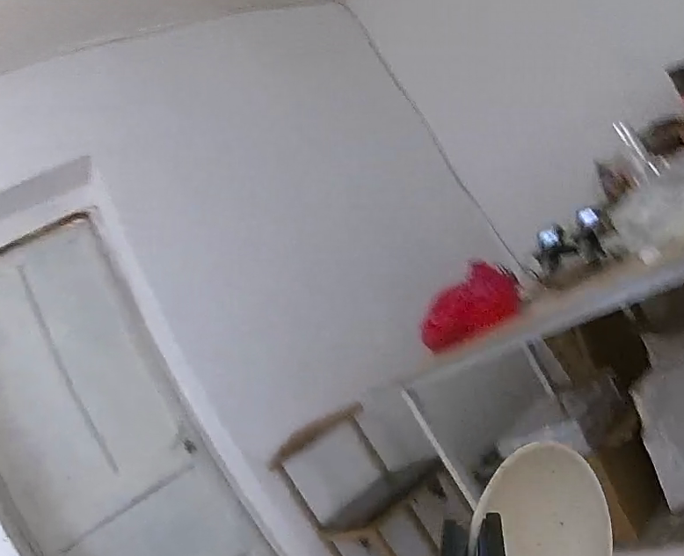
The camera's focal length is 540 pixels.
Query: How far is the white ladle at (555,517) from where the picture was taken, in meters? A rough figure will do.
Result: 0.12 meters
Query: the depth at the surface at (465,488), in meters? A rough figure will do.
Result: 1.50 meters
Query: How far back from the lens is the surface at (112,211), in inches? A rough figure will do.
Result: 79 inches
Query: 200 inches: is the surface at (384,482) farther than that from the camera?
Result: no
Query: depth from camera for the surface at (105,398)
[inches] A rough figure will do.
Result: 76 inches
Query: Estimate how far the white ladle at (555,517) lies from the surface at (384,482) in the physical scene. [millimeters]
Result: 1764 millimeters
